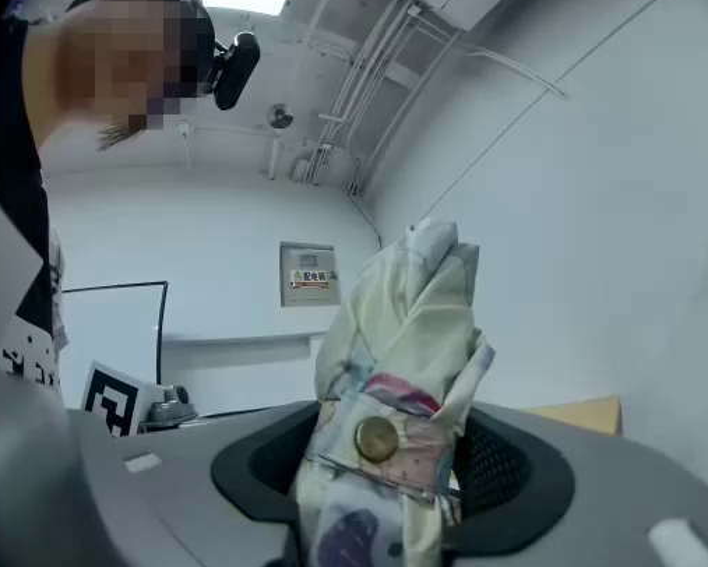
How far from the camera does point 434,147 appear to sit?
1346 millimetres

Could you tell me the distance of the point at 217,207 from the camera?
1617 mm

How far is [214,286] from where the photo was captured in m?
1.344

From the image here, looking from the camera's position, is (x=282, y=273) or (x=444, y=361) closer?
(x=444, y=361)

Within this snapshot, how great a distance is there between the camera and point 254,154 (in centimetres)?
175.9

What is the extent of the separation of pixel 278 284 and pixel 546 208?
1657 mm

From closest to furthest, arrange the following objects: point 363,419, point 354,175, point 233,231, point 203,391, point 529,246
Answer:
point 363,419
point 529,246
point 203,391
point 233,231
point 354,175

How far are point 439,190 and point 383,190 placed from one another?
0.767m

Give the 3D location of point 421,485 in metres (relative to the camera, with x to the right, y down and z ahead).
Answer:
(0.021, 0.072, 0.053)

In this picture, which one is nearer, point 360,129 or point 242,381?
point 242,381

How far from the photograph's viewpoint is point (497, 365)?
0.902m

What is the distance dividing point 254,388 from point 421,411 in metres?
1.501

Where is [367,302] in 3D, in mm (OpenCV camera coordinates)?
(6, 9, 98)

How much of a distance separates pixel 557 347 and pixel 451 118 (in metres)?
1.568

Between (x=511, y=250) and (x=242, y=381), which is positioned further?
(x=242, y=381)

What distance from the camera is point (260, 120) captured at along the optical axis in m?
1.499

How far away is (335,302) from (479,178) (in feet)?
4.249

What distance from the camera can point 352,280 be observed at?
1738 millimetres

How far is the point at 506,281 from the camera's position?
0.892 meters

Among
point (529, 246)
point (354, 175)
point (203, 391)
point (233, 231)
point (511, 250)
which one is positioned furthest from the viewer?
point (354, 175)

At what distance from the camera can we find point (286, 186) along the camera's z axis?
1.976 meters

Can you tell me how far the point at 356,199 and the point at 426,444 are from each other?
2366mm

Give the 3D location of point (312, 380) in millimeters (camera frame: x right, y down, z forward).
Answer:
(-305, 669, 1381)
